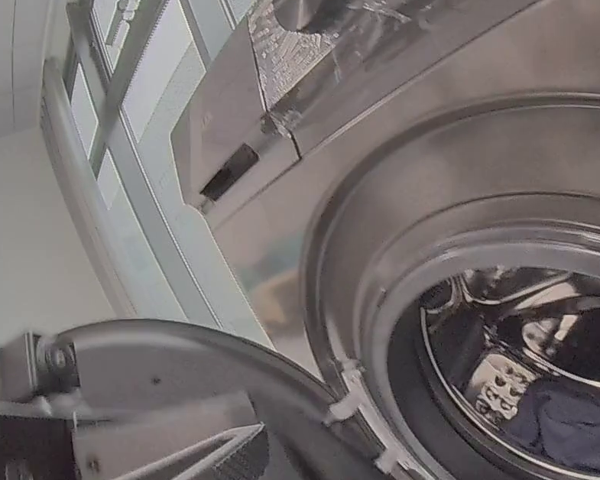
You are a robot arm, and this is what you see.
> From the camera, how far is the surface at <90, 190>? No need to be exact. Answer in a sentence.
Seen from the camera, the surface at <90, 190> lies at a depth of 341 centimetres.
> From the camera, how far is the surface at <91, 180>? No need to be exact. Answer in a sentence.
Seen from the camera, the surface at <91, 180> lies at a depth of 344 centimetres.
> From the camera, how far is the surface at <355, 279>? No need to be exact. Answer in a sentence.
Seen from the camera, the surface at <355, 279> lies at a depth of 30 centimetres.
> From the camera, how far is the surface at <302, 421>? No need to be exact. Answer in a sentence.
Seen from the camera, the surface at <302, 421> lies at a depth of 35 centimetres.
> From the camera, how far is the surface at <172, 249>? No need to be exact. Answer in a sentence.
Seen from the camera, the surface at <172, 249> lies at a depth of 276 centimetres.
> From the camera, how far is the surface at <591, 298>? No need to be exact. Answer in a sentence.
Seen from the camera, the surface at <591, 298> lies at a depth of 41 centimetres.
